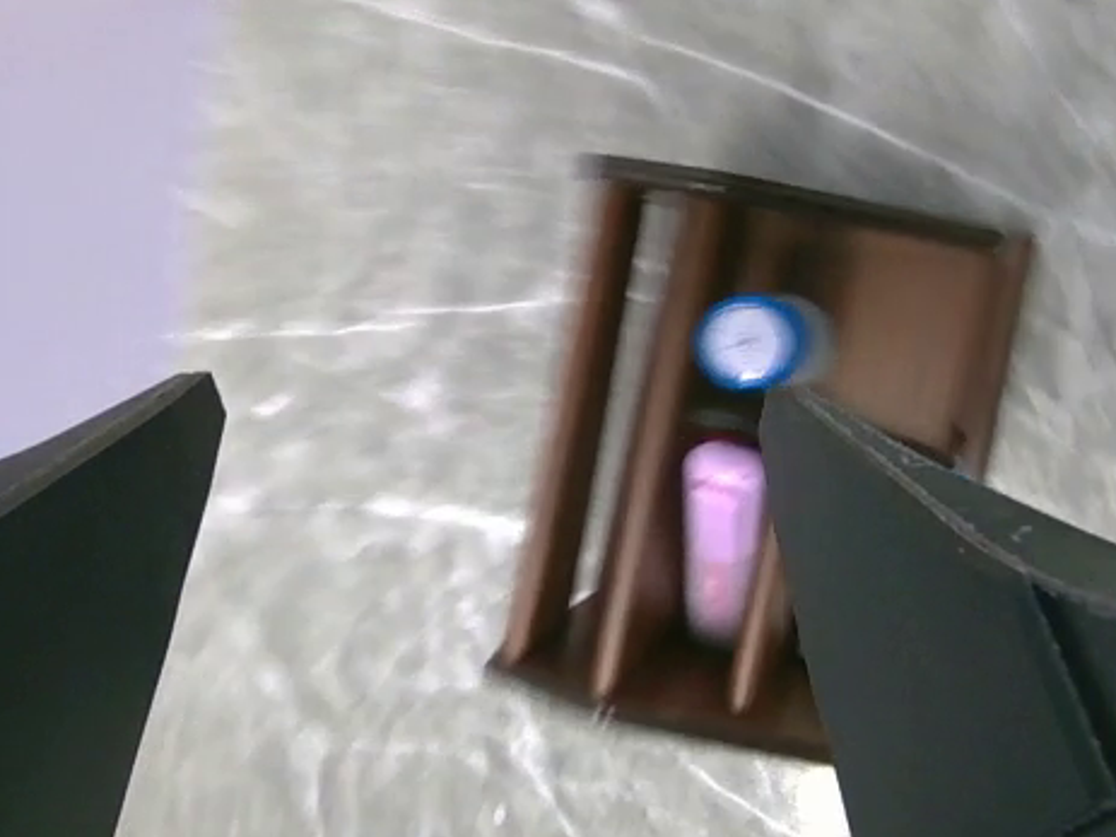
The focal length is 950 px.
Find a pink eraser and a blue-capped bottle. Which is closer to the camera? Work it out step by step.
Pink eraser: at (721, 536), depth: about 31.0 cm
Blue-capped bottle: at (758, 341), depth: about 28.1 cm
Comparison: 28.1 < 31.0
Answer: blue-capped bottle
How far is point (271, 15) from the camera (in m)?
0.57
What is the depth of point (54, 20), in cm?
51.2
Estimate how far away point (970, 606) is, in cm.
8.1
